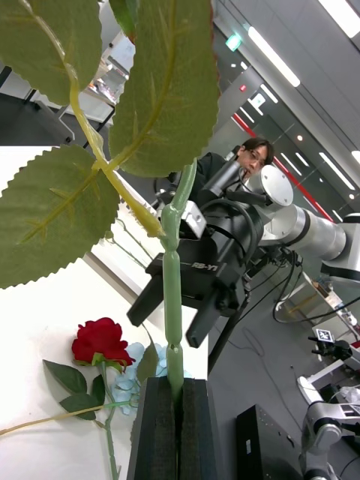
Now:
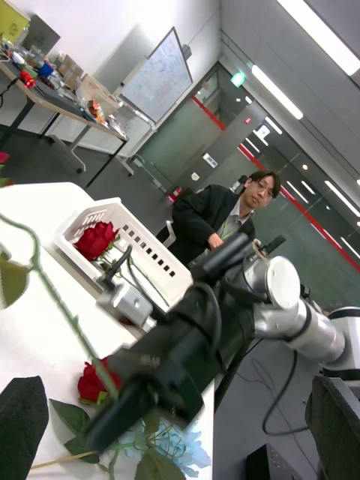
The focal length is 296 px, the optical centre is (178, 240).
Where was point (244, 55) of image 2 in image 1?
[241, 16]
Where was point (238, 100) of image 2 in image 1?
[233, 65]
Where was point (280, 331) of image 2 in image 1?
moved
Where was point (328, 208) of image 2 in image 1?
[322, 180]
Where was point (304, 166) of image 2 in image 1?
[299, 137]
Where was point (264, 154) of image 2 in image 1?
[258, 125]
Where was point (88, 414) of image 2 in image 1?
[83, 374]
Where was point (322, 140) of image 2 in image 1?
[319, 109]
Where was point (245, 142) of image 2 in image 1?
[239, 112]
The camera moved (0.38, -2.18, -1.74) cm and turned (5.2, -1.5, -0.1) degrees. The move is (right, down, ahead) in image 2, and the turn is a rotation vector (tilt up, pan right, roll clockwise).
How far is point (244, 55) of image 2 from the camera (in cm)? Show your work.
In image 1: (241, 16)
Lens distortion: too large to triangulate
Estimated depth ≈ 456.9 cm
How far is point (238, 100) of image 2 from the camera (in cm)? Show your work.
In image 1: (233, 65)
Lens distortion: small
With the camera's turn undone = (233, 65) rotated by (-5.2, 1.5, 0.1) degrees = (239, 99)
Shift in x = 239 - 238 = 1 px, too small to triangulate
Estimated depth ≈ 511.5 cm
